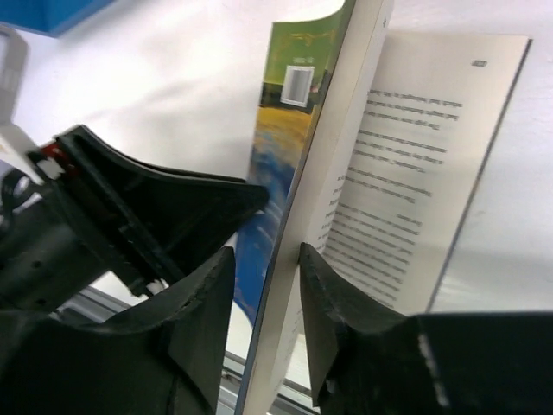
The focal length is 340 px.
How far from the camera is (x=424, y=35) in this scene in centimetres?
17.2

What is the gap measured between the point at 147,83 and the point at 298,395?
30.8 cm

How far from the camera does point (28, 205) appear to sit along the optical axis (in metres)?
0.179

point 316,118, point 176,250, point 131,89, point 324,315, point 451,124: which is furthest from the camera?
point 131,89

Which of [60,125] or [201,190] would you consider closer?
[201,190]

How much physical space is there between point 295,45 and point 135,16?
0.675ft

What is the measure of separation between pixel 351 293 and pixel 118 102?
1.188 ft

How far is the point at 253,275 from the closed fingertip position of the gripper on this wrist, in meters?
0.098

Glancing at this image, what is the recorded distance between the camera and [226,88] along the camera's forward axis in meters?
0.264

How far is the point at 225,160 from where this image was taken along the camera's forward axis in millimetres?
275

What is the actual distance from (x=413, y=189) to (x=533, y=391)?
16.7 cm

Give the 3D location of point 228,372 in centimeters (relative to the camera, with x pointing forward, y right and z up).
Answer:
(31.1, -4.5, -14.8)

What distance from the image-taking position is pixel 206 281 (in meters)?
0.100

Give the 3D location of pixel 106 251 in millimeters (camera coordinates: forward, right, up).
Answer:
(169, -85, -20)

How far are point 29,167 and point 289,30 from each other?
167mm

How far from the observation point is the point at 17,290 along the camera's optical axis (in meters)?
0.171

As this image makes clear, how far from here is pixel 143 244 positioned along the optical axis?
174 millimetres

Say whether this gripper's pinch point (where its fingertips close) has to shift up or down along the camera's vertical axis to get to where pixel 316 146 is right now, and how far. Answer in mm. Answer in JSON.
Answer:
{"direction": "up", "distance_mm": 45}

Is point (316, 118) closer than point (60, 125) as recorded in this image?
Yes

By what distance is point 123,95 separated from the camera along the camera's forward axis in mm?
358

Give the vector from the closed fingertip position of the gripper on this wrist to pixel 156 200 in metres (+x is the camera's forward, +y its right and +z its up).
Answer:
(0.035, -0.060, 0.025)

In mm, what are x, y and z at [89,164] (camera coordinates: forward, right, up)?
(163, -91, 22)

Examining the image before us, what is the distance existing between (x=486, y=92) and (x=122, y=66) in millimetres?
337

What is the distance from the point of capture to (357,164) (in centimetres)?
20.4

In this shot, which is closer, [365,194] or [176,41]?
[365,194]

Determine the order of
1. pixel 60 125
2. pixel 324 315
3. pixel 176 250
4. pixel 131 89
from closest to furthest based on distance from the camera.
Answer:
pixel 324 315 < pixel 176 250 < pixel 131 89 < pixel 60 125

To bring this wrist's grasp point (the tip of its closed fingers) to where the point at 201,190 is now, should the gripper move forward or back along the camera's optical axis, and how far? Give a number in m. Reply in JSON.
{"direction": "forward", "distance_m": 0.046}
